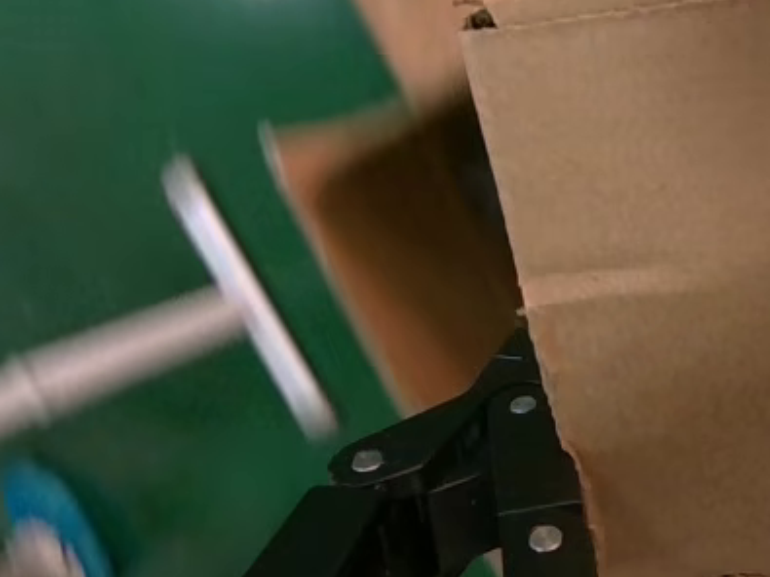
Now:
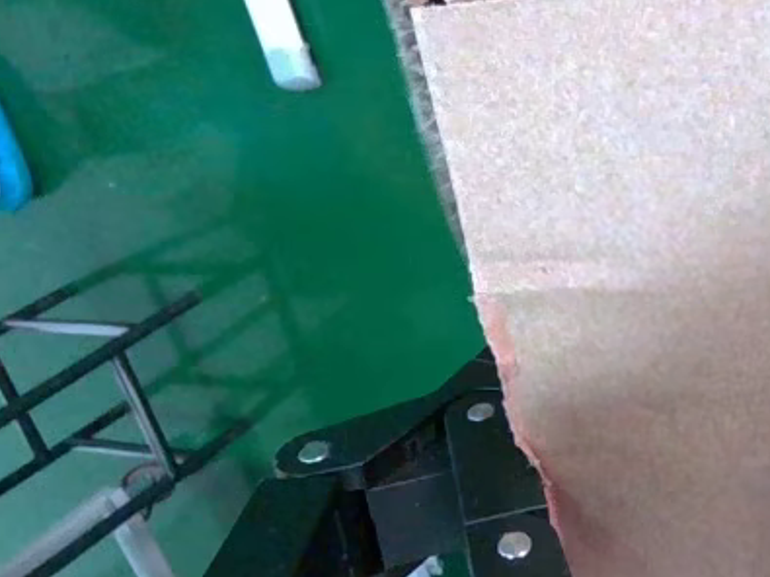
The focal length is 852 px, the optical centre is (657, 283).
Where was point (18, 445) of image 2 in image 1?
out of view
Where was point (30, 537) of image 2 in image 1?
out of view
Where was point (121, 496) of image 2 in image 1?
out of view
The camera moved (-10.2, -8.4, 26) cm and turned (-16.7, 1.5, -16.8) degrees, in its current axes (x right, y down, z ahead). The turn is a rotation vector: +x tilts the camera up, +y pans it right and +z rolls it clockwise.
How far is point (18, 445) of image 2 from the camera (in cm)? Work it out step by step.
In image 1: out of view, so can't triangulate
Depth by eye ≈ 163.7 cm
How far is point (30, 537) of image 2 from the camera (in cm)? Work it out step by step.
In image 1: out of view, so can't triangulate
Depth by eye ≈ 163.0 cm
